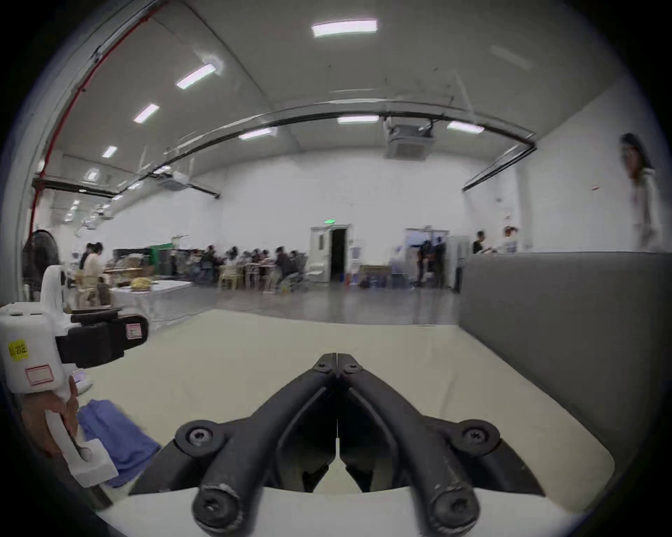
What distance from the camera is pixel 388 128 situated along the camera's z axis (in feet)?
10.770

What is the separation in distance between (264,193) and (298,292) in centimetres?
476.4

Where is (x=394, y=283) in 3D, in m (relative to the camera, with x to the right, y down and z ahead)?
(1.960, 0.474, 6.411)

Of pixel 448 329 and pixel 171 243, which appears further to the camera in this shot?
pixel 171 243

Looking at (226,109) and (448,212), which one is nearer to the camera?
(226,109)

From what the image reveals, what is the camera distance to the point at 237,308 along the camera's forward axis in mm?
3582

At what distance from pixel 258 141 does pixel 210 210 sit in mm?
4081

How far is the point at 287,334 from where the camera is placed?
1146 millimetres

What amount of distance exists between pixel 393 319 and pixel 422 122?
565.2 cm

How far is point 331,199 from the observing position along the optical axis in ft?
23.670

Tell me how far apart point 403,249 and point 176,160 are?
7.898 m

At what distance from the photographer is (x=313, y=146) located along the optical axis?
680.3 cm

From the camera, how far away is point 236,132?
3.399m

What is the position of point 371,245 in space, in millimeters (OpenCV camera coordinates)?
(1293, -856, 7122)

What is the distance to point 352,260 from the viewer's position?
7.091 m

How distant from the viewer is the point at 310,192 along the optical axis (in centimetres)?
731.1

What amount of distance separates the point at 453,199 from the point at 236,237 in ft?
29.549

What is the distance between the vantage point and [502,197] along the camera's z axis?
5880 millimetres

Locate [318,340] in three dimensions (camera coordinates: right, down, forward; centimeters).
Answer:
(-9.9, 41.2, 108.7)

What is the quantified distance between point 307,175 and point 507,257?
25.442ft

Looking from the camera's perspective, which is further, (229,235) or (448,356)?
(229,235)

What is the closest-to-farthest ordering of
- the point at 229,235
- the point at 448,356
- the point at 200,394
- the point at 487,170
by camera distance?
the point at 200,394 → the point at 448,356 → the point at 487,170 → the point at 229,235

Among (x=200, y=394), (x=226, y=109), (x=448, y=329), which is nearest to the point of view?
(x=200, y=394)
